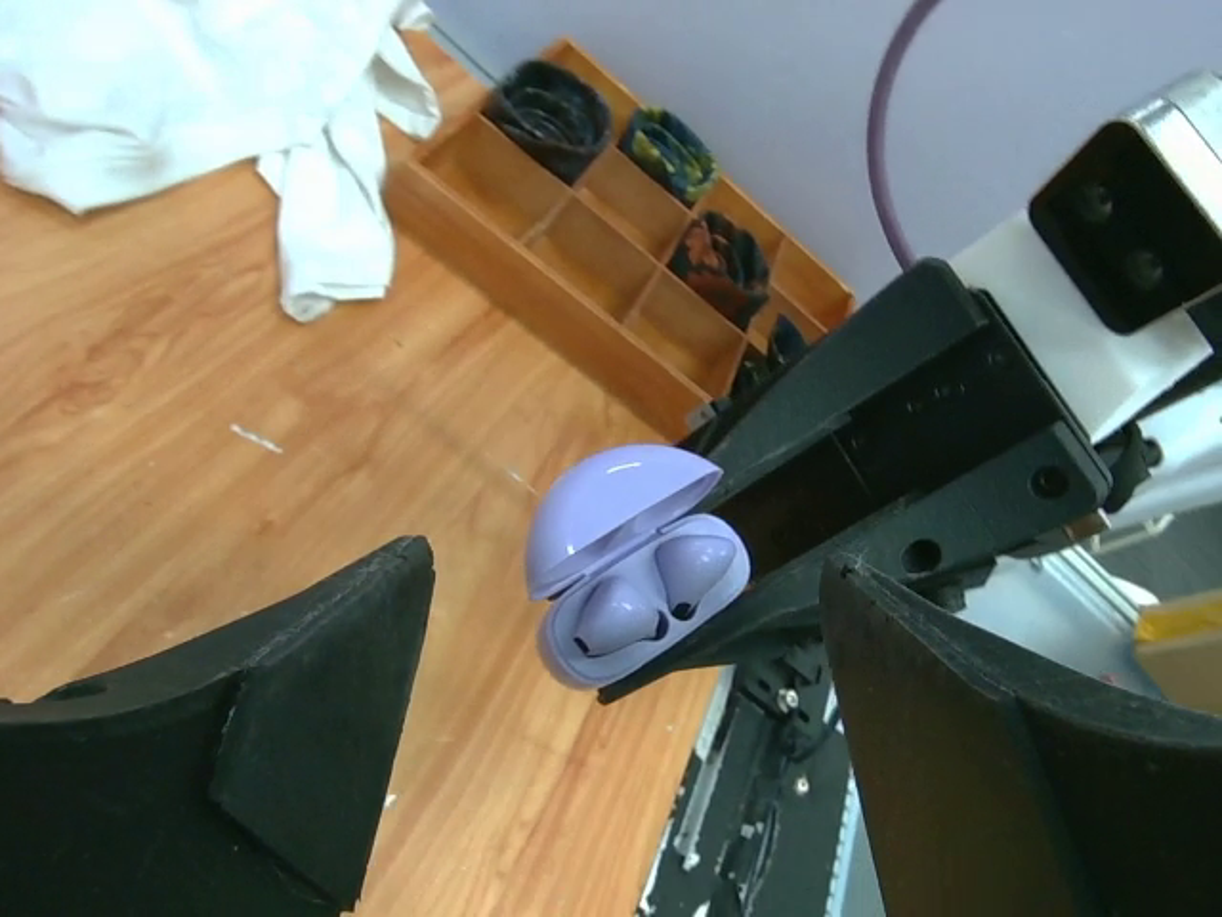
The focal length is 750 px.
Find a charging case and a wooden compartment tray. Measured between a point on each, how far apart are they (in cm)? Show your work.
Charging case: at (617, 505), depth ≈ 13.8 cm
Wooden compartment tray: at (569, 258), depth ≈ 55.8 cm
Offset across the image ≈ 16.6 cm
Depth offset = 55.8 − 13.8 = 42.0 cm
Distance = √(offset across the image² + depth offset²) = √(16.6² + 42.0²) = 45.2 cm
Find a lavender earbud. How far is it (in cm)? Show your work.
Pixel: (617, 619)
Edges: (587, 653), (644, 597)
Size in the image = √((644 − 587)² + (653 − 597)²) = 80 px
Physical size ≈ 1.5 cm
Depth = focal length × physical size ÷ size in the image = 750 × 1.5 ÷ 80 = 14.1 cm
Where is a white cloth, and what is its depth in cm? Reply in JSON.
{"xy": [128, 96], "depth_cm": 37.8}
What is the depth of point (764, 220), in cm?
66.5
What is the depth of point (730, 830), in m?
0.42
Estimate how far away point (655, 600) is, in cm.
14.9
